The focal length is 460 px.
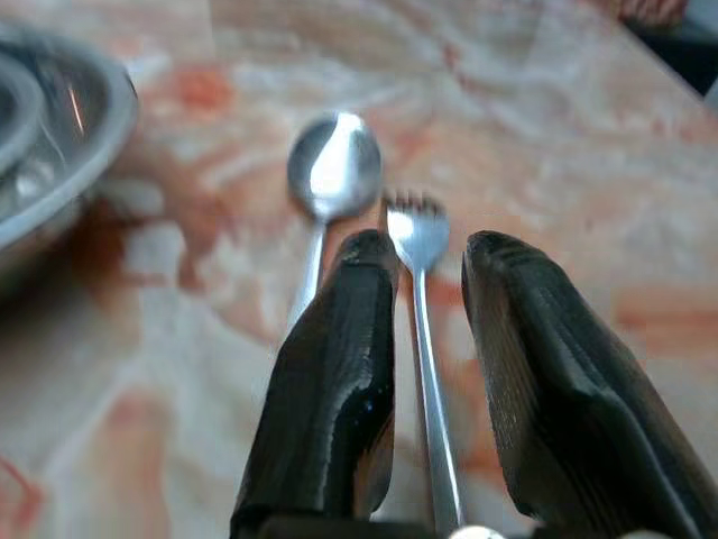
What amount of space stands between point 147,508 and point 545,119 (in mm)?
283

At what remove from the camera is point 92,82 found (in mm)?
154

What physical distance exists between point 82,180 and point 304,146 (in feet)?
0.304

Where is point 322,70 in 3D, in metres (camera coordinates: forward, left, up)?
(0.303, 0.024, 0.129)

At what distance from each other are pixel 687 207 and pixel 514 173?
8.5 cm

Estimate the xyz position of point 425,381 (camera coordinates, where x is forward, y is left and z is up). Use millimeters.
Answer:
(130, -19, -34)

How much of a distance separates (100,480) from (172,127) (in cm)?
17.3

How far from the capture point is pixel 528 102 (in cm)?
29.9

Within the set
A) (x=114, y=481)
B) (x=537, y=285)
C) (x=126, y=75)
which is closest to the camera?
(x=537, y=285)

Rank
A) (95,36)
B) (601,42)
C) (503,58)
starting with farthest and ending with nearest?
(601,42), (503,58), (95,36)

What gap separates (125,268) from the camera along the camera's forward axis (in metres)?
0.154

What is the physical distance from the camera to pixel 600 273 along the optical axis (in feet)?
0.573

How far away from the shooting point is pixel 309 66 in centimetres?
30.5

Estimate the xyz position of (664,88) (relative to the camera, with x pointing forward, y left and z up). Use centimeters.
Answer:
(35.7, -24.3, 13.8)

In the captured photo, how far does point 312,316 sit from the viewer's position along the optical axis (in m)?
0.075

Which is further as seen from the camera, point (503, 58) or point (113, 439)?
point (503, 58)

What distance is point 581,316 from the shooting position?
0.065 meters

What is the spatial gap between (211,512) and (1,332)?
8.3 centimetres

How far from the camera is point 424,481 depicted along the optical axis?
4.46 inches

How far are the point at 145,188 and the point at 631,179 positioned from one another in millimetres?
237

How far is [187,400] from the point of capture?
12.0 centimetres

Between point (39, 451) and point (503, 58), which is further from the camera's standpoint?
point (503, 58)

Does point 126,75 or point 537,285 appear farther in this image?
point 126,75
